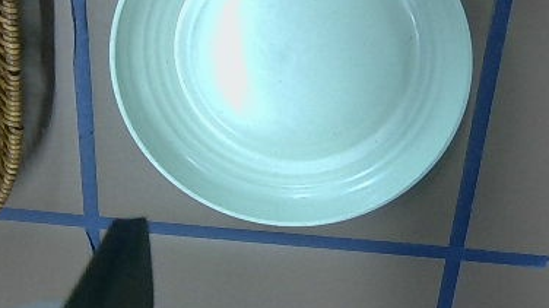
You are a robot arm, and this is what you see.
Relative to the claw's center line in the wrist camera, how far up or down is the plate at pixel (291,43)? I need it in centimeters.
0.4 up

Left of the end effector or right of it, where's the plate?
left

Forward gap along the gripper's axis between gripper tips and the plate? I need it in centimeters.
23.2

